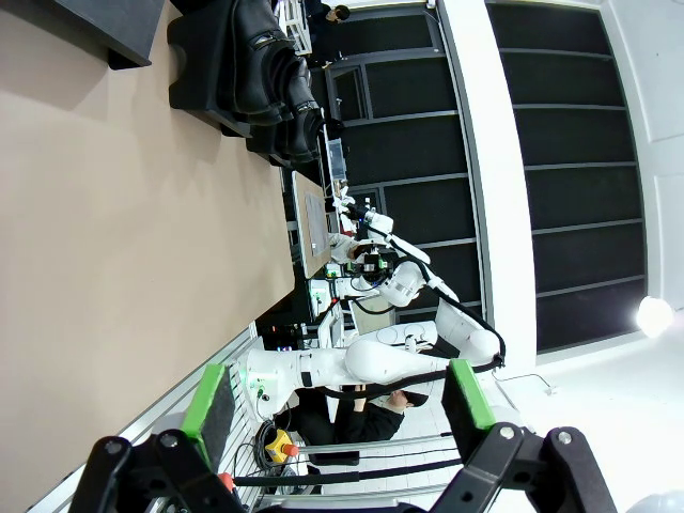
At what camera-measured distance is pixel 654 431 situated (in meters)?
2.25

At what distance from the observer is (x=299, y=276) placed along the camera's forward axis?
6.779 feet

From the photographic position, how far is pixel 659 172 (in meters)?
3.49

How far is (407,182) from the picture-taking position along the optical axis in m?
4.83

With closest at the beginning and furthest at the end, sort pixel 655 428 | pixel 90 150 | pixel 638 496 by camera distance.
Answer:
1. pixel 90 150
2. pixel 638 496
3. pixel 655 428

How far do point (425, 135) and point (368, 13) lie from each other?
1942mm

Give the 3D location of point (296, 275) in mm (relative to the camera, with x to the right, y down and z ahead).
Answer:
(-240, 68, 2071)

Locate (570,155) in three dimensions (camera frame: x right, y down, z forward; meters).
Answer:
(2.867, -1.340, 4.141)

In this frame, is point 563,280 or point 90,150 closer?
point 90,150

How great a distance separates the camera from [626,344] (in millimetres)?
4111

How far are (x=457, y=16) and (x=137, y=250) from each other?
5.20 metres

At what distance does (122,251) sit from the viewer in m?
0.39

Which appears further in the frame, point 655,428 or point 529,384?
point 529,384

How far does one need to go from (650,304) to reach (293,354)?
459.2 cm

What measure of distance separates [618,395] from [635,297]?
189.3 cm

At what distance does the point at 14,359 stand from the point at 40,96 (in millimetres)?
228

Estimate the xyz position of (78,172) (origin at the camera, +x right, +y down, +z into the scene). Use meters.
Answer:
(-0.260, -0.089, 0.315)

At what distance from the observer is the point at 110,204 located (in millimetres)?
368

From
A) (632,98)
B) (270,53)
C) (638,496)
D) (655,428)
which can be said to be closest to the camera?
(270,53)

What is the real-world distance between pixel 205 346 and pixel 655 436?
3496mm

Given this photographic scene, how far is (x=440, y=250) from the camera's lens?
4846 millimetres

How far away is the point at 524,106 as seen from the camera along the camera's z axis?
4.16 meters

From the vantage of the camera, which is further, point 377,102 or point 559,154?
point 377,102
